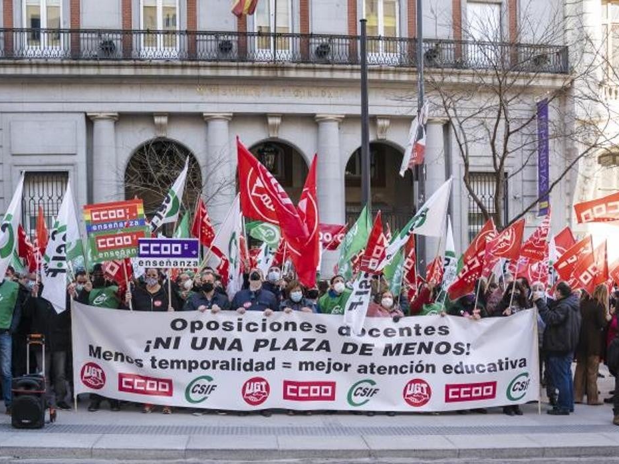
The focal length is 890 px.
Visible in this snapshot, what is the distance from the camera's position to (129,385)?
1179cm

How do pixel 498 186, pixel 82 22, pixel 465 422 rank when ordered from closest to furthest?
1. pixel 465 422
2. pixel 498 186
3. pixel 82 22

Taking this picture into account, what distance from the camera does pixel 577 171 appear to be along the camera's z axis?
27.4 metres

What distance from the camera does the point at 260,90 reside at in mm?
26629

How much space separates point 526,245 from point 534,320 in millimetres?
2085

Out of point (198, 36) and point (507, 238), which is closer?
point (507, 238)

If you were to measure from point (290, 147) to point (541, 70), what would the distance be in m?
8.31

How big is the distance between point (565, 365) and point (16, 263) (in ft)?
26.2

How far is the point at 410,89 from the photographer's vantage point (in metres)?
27.3

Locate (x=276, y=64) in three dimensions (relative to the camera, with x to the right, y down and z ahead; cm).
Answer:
(-96, -486, 2599)

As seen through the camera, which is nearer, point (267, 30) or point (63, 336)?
point (63, 336)

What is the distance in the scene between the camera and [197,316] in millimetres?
11696

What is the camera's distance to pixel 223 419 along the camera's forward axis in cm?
1144

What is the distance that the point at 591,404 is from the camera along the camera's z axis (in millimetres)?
13136

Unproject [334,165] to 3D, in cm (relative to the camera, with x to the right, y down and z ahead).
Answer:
(77, -201, 2721)

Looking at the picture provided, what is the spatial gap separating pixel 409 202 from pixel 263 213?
1881 cm

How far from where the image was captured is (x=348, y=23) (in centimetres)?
2726

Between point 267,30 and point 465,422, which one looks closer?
point 465,422

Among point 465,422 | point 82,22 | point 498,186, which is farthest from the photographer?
point 82,22

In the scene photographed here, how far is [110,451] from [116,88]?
18.0 m

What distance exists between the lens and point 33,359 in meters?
12.9

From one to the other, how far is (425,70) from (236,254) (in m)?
12.6

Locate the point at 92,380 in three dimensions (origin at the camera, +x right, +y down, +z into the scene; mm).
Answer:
(-2859, 1960, 11858)
